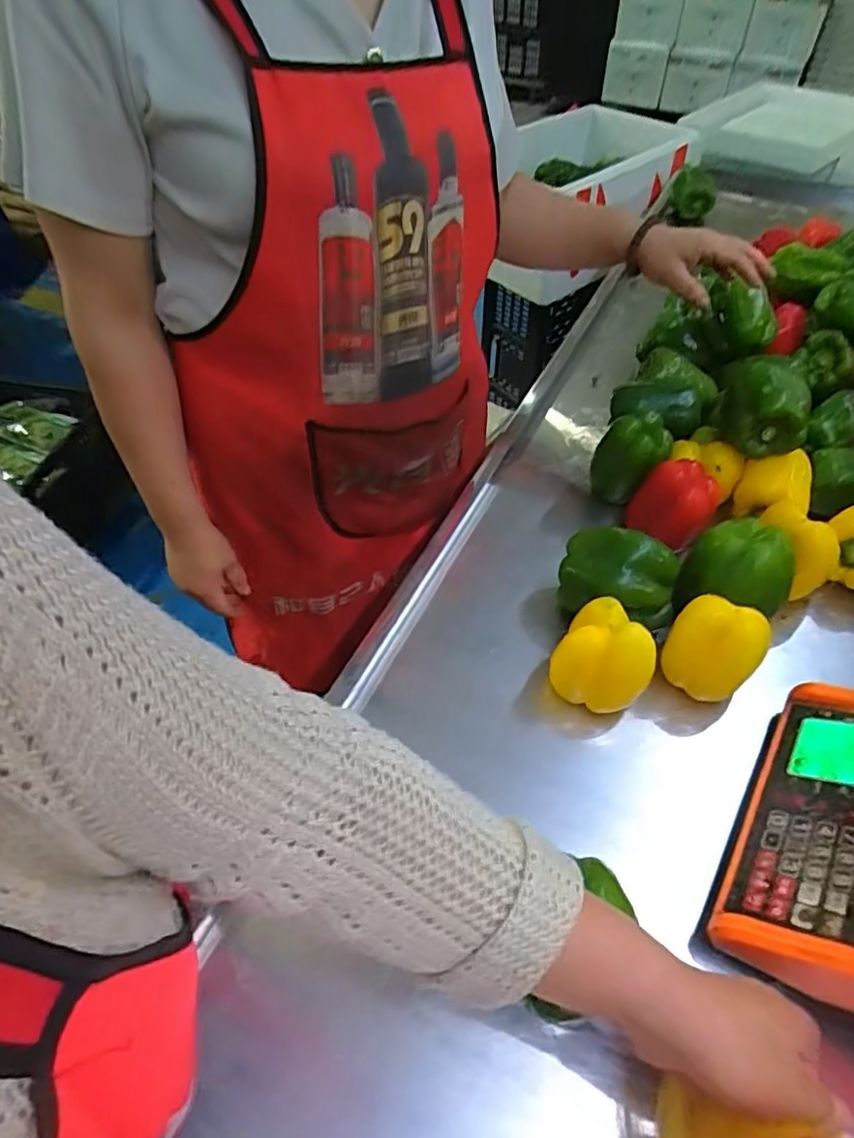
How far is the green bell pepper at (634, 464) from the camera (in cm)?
71.9
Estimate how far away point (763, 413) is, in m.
0.636
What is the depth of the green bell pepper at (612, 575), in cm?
62.8
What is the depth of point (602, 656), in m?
0.532
